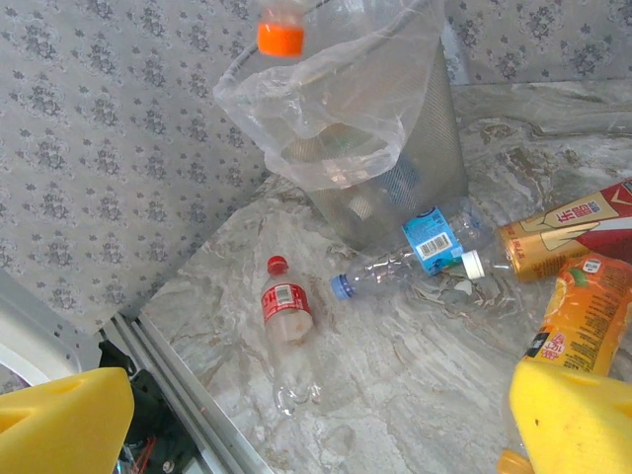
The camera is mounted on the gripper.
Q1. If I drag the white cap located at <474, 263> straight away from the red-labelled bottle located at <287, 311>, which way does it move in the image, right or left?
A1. Right.

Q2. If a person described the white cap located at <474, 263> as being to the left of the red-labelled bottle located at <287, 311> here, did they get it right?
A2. No.

